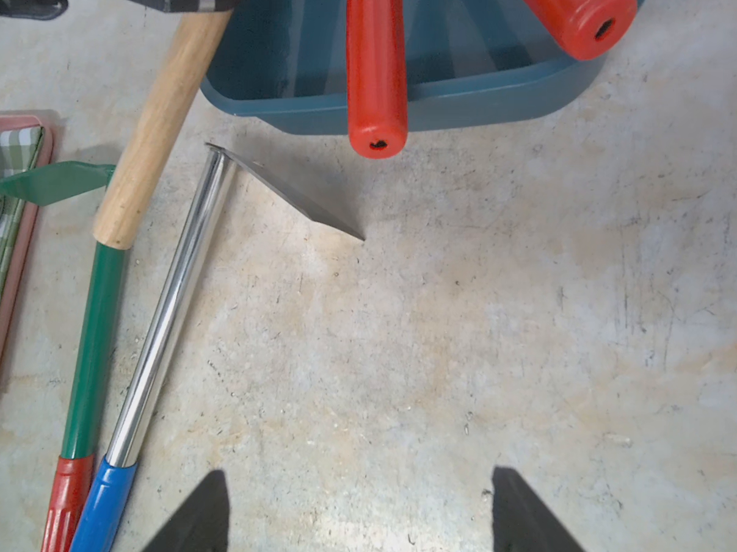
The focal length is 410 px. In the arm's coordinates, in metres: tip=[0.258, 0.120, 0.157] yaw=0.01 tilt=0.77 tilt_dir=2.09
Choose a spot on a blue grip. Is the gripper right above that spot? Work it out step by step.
Blue grip: pixel (104, 506)
Going straight down, the gripper lands at: (482, 391)
Gap right in the picture ≈ -0.278 m
Gap up in the picture ≈ -0.092 m
Picture right, in the arm's axes = (cos(yaw), sin(yaw)) = (cos(0.01), sin(0.01)) = (1.000, 0.010)
Picture up, in the arm's axes = (-sin(yaw), cos(yaw)) = (-0.010, 1.000)
Move = gap right * picture right + gap up * picture up = -0.278 * (1.000, 0.010) + (-0.092) * (-0.010, 1.000) = (-0.277, -0.095) m
Target = tip + move = (0.258, 0.120) + (-0.277, -0.095) = (-0.019, 0.025) m
Distance to move = sqrt((-0.277)^2 + (-0.095)^2) = 0.293 m
Lined up (within 0.02 m)? 0.293 >= 0.02, so no
